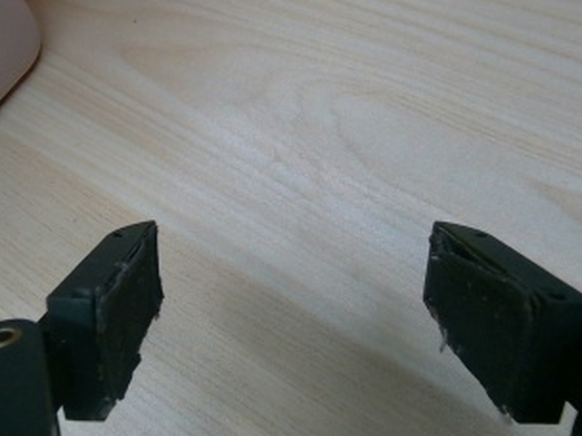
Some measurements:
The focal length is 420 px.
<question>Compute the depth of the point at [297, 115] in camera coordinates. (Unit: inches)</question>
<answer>5.8 inches.</answer>
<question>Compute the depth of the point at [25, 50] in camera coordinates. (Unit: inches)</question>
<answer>6.0 inches.</answer>
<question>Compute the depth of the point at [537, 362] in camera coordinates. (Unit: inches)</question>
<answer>2.7 inches.</answer>
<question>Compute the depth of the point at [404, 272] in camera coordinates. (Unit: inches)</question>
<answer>5.0 inches.</answer>
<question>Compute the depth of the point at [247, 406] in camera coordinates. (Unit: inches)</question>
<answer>4.6 inches.</answer>
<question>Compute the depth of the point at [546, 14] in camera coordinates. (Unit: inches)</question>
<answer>6.2 inches.</answer>
